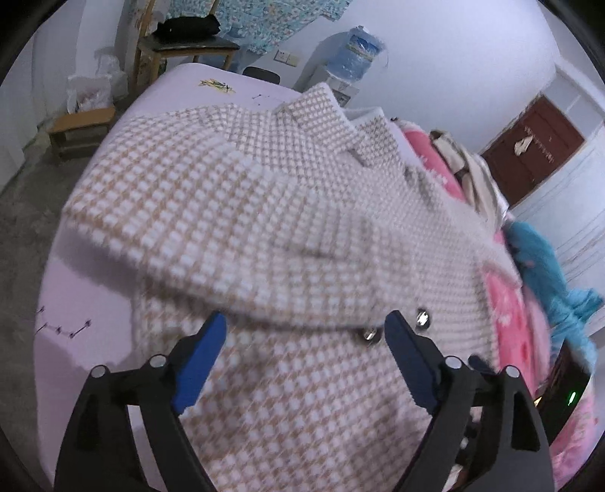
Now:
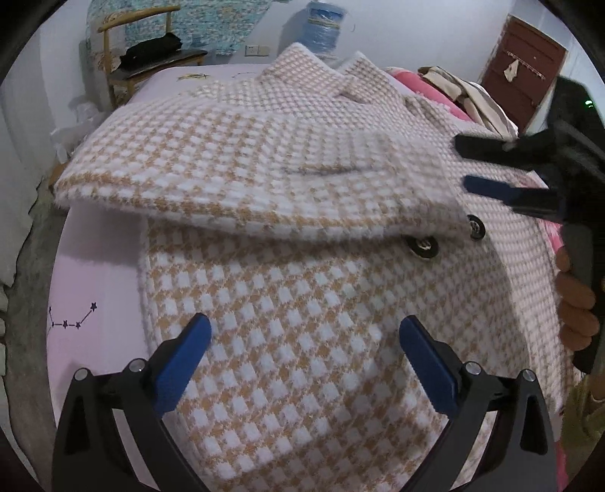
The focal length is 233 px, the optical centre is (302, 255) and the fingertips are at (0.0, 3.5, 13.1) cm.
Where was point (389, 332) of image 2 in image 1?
[319, 402]
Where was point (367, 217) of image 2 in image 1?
[326, 313]
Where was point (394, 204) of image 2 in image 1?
[352, 302]
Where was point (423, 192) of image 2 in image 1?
[382, 291]
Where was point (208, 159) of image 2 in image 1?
[208, 221]
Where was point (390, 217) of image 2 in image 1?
[345, 314]
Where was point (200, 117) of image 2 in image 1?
[210, 167]
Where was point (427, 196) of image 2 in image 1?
[385, 294]
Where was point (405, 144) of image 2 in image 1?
[385, 234]
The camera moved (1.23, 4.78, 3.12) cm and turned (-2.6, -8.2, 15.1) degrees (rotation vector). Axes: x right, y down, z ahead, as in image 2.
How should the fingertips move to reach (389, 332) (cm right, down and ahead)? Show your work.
Match in image 1: (319, 402)
Lens distortion: too large to triangulate
Estimated depth ≈ 11.2 cm
Right of the camera ≈ 4.6 cm
Down from the camera ≈ 4.1 cm
From the fingertips = (right, down, depth) - fingertips = (4.6, 4.1, 11.2) - (0.0, 3.5, 13.1) = (4.6, 0.6, -1.9) cm
Between the fingers? maybe
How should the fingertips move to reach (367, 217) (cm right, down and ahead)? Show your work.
Match in image 1: (326, 313)
Lens distortion: small
Corrected for the turn = (326, 313) rotated by (2.6, 8.2, -15.1) degrees = (373, 291)
Parallax in y = 291 - 217 = 74 px
Pixels from centre = 291 - 255 = 36 px
Depth = (focal length × move down - pixels from centre × move ahead) / parallax = (233 × 4.78 - 36 × 3.12) / 74 = (1113.74 - 112.32) / 74 = 1001.42 / 74 = 13.5 cm
Right of the camera ≈ 3.9 cm
Down from the camera ≈ -2.3 cm
From the fingertips = (right, down, depth) - fingertips = (3.9, -2.3, 13.5) - (0.0, 3.5, 13.1) = (3.9, -5.8, 0.4) cm
Between the fingers? no
